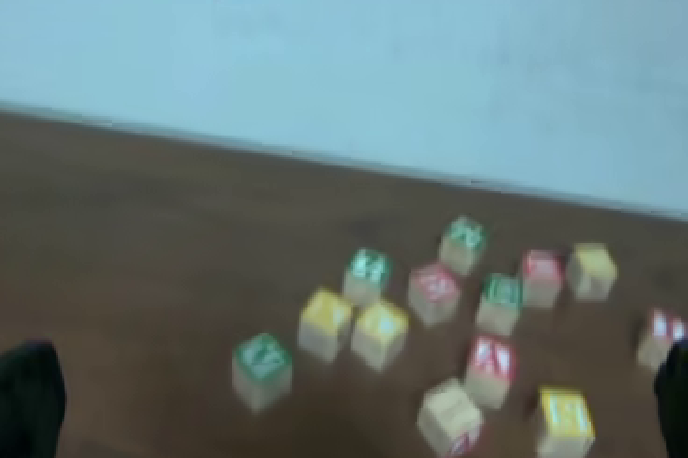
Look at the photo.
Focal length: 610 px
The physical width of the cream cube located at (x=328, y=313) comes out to 3 centimetres.
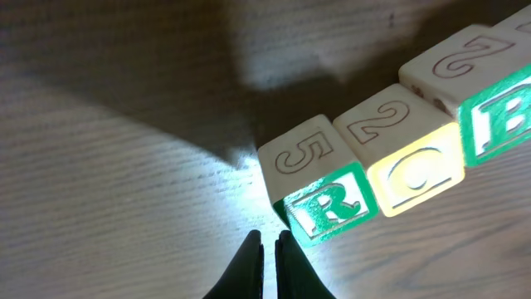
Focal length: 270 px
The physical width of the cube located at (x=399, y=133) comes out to 3 centimetres.
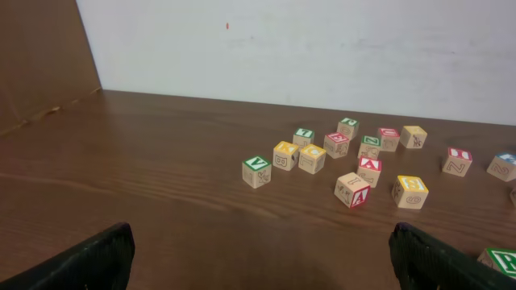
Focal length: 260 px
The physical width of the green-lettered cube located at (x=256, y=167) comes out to 4 centimetres.
